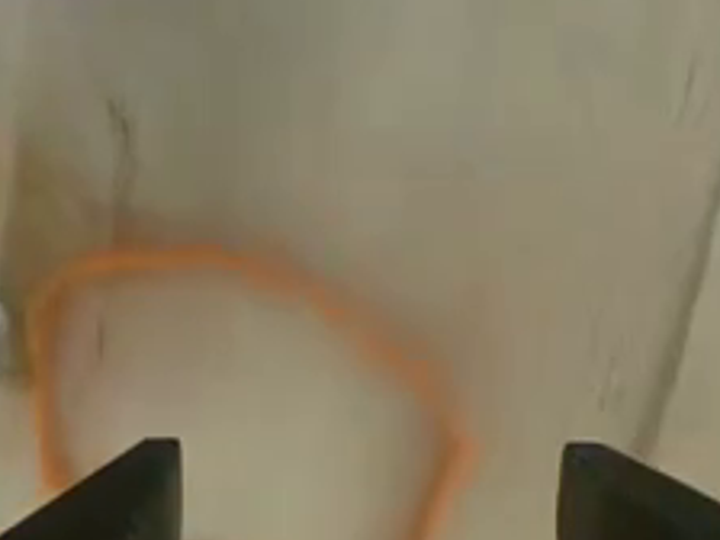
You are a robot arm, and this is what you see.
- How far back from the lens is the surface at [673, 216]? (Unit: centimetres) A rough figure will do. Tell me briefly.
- Somewhere near 14 cm.
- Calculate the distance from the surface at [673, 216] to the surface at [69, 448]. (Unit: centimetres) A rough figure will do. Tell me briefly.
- Roughly 9 cm.
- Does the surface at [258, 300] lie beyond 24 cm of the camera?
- No.
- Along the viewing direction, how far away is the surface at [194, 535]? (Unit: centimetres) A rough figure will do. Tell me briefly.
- Looks like 14 cm.
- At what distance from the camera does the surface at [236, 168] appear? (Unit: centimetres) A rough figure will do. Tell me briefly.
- Roughly 13 cm.
